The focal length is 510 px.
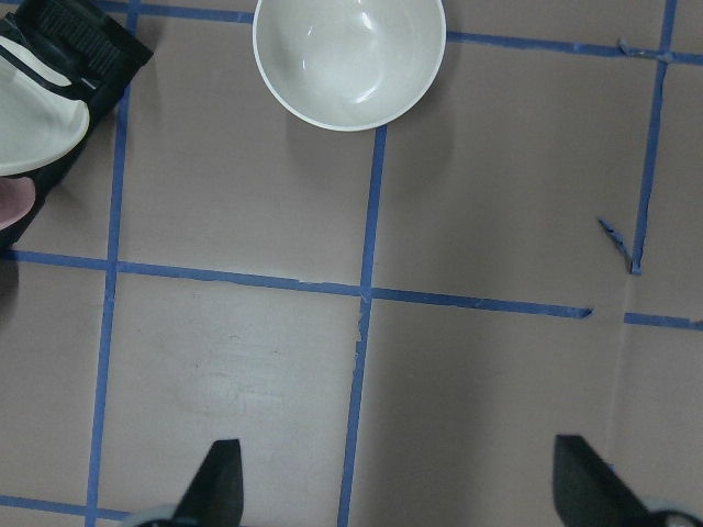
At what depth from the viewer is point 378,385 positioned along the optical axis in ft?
1.558

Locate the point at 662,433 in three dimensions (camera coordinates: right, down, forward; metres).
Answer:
(0.284, 0.154, 0.467)

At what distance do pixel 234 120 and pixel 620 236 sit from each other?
36.7cm

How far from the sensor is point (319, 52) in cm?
45.1

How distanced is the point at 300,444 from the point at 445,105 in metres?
0.341

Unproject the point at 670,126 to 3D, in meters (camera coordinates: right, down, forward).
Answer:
(0.285, -0.125, 0.458)

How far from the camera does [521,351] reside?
46.8 centimetres

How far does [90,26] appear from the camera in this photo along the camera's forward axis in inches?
17.13

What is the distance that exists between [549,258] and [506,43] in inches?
7.81

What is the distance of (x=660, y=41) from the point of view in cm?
45.5

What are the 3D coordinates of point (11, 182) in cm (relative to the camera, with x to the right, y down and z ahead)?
(-28.6, -6.9, 42.4)

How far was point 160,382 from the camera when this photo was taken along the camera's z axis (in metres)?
0.480

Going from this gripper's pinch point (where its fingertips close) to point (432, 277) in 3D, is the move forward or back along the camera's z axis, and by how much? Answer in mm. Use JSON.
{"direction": "forward", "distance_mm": 309}

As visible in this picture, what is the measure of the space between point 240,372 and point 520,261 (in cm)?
27.9

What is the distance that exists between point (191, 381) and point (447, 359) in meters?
0.240

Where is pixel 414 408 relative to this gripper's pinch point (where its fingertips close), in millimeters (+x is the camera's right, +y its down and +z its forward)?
(44, 76, 315)

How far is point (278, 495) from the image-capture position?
48.2cm

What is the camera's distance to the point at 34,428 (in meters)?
0.485

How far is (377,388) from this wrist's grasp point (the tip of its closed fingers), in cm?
32.0

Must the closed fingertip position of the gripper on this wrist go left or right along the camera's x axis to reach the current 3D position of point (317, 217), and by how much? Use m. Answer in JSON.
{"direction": "left", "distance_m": 0.046}

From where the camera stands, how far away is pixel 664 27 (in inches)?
17.90

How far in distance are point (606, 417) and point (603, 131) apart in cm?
26.2
